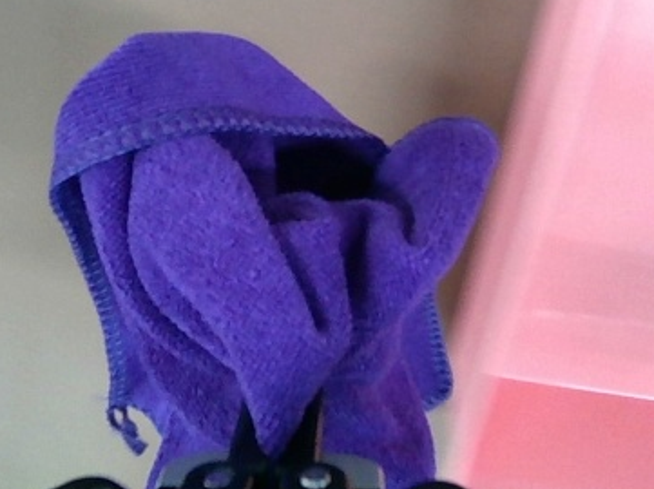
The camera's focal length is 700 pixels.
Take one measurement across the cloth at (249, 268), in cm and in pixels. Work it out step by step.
Real size ≈ 12.5 cm
Opposite edges: (67, 234), (433, 304)
Size in pixels = √((433 − 67)² + (304 − 234)²) = 373 px
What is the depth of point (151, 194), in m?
0.187
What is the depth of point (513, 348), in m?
0.456
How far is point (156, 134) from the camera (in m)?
0.195
